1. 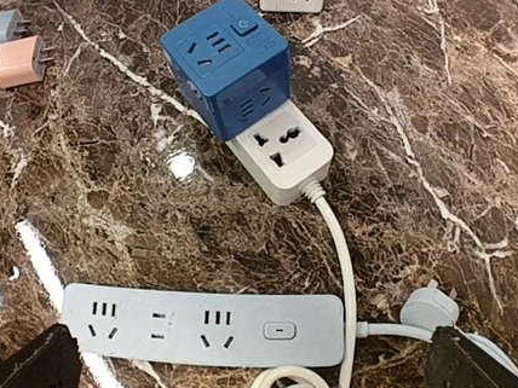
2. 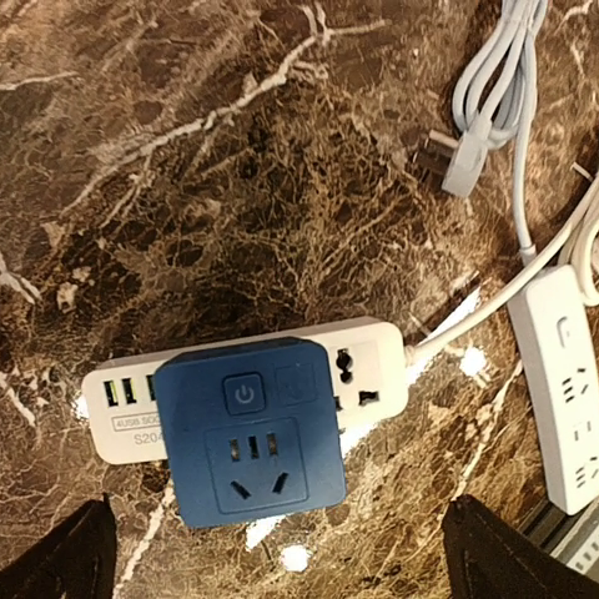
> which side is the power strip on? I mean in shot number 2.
right
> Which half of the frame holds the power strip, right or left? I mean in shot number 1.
left
